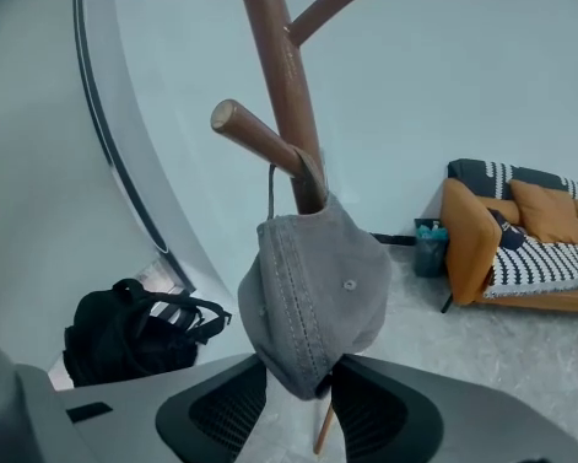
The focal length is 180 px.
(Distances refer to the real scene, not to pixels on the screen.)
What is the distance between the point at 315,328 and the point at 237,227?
0.585 meters

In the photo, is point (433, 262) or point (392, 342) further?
point (433, 262)

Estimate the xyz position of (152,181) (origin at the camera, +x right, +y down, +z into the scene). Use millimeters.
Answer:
(-377, -150, 460)

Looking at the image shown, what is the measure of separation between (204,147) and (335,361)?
0.597 metres

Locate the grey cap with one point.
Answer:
[315, 295]

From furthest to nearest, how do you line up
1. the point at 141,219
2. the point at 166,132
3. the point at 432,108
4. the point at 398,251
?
the point at 398,251
the point at 432,108
the point at 141,219
the point at 166,132

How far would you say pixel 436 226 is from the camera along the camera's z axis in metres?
0.892

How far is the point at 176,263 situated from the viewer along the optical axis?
2.248 ft

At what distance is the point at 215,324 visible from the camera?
63.9cm

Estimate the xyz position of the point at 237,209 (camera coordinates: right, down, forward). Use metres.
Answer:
(-0.175, -0.077, 0.630)

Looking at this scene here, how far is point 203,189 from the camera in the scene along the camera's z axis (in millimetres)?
515

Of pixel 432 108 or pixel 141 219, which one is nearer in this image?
pixel 141 219

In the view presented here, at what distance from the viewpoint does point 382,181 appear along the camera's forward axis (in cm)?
107.8

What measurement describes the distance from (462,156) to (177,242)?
1428 millimetres

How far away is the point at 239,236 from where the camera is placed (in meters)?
0.642

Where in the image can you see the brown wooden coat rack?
(279, 53)

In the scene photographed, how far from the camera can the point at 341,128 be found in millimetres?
1028

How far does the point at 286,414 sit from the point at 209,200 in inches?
30.23

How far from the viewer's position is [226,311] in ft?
2.324
